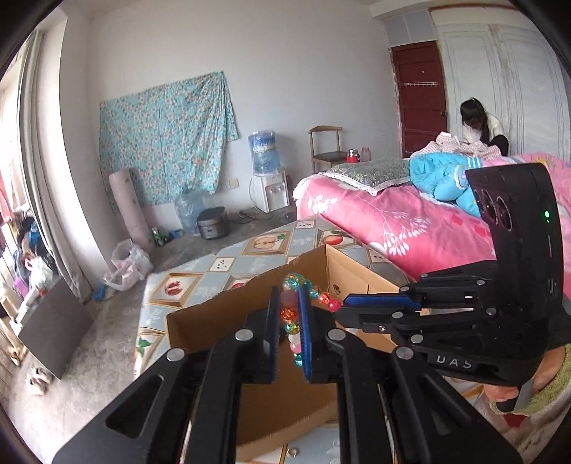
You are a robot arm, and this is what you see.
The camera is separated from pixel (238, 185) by 2.07 m.
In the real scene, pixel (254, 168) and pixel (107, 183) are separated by 1.44 m, point to point.
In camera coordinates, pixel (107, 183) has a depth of 1.47 m.
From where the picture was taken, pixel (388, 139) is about 2.53 m away.
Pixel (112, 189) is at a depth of 1.40 m.
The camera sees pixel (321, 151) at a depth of 2.23 m.
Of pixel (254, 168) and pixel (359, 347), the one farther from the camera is pixel (254, 168).
